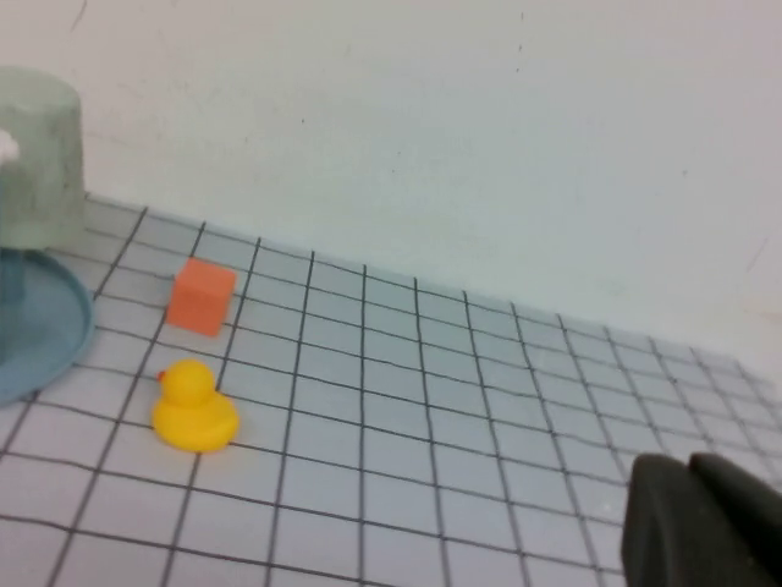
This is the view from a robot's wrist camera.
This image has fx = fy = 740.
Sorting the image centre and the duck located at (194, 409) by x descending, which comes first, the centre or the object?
the centre
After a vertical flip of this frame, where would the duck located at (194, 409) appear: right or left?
left
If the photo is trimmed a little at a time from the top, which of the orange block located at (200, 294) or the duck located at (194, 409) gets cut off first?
the orange block
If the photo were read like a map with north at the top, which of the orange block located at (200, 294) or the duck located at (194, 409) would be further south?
the duck
